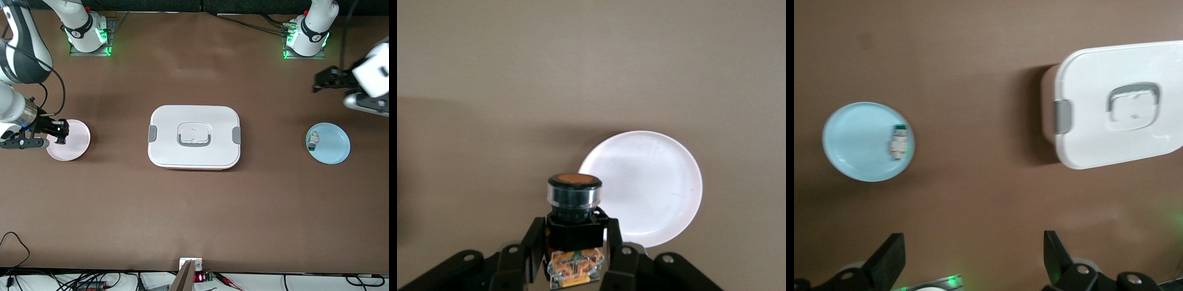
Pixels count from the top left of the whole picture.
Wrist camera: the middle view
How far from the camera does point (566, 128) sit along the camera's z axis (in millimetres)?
350

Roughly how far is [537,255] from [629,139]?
0.23 metres

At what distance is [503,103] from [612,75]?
0.16m

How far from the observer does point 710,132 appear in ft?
1.12

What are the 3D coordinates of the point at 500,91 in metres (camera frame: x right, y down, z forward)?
(-0.135, -0.080, 0.342)

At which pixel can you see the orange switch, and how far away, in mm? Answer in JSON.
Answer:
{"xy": [573, 209], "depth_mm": 137}

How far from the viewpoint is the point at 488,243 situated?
0.39 metres

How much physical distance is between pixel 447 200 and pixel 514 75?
23.0cm

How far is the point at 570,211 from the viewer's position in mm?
138

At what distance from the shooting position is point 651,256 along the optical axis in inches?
15.24

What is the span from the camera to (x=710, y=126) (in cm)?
34.0

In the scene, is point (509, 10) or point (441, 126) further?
point (441, 126)

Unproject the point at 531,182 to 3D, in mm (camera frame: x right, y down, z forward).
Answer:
(-96, 57, 369)

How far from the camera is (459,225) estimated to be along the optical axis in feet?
1.27

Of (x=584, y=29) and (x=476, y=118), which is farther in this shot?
(x=476, y=118)

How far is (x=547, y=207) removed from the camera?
37.6 centimetres

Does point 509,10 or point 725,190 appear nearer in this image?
point 509,10

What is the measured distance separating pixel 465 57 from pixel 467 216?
25.0cm
